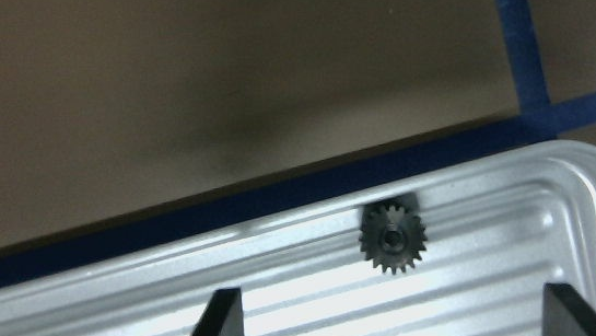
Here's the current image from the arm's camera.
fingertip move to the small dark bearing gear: 0 centimeters to the right / 2 centimeters up / 0 centimeters forward
